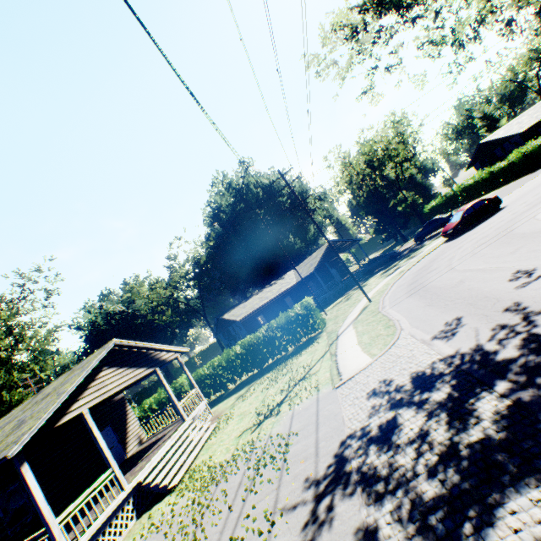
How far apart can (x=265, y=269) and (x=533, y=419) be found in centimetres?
4597

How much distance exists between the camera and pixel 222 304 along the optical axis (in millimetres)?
77812

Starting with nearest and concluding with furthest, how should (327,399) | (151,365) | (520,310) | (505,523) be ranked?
(505,523) < (520,310) < (327,399) < (151,365)

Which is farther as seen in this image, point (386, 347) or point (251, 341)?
point (251, 341)

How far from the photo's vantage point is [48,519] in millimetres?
7969

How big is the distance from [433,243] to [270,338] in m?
18.3

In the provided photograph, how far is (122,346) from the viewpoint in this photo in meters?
14.1

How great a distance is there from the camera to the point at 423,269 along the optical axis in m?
19.2

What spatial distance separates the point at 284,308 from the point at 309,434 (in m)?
28.3

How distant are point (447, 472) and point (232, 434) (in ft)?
32.9

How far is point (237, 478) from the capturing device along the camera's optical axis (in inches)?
330

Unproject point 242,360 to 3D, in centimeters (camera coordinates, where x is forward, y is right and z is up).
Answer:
(2131, -223, -709)

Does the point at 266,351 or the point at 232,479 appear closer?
the point at 232,479

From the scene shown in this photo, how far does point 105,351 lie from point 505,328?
48.9 feet

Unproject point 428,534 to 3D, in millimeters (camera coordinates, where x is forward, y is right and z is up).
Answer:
(3740, 2180, -3653)

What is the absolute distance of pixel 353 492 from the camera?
17.1ft

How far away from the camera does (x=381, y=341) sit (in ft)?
36.7

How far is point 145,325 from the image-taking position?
61156 mm

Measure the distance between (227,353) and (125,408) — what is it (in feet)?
25.2

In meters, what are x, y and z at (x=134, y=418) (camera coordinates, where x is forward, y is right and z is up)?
(18.45, -9.26, -10.06)

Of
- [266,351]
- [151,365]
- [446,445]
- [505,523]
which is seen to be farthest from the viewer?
[266,351]

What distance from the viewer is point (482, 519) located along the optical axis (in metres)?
3.49

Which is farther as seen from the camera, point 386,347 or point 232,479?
point 386,347
